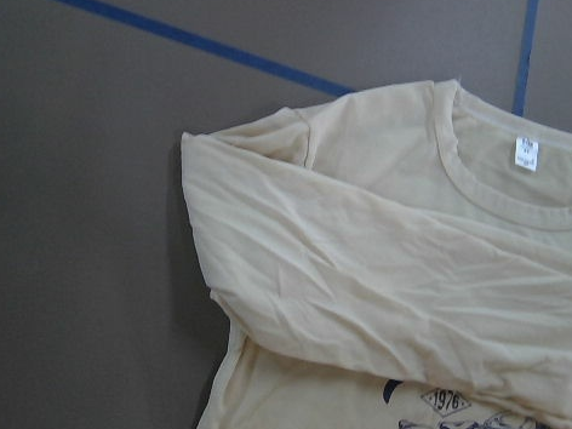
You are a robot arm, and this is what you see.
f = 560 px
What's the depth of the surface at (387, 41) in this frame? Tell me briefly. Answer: Somewhere near 44.6 centimetres.
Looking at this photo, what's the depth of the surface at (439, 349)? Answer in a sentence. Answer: The camera is 38.8 centimetres from the surface at (439, 349).
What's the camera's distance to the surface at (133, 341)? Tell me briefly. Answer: About 36.3 centimetres from the camera.
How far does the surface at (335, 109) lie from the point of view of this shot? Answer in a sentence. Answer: That's 41.0 centimetres.
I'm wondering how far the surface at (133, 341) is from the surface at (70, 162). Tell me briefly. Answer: 12.4 centimetres or so.
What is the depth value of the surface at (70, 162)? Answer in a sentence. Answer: The camera is 37.6 centimetres from the surface at (70, 162).
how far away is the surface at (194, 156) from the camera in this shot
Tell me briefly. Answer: Approximately 38.0 centimetres.
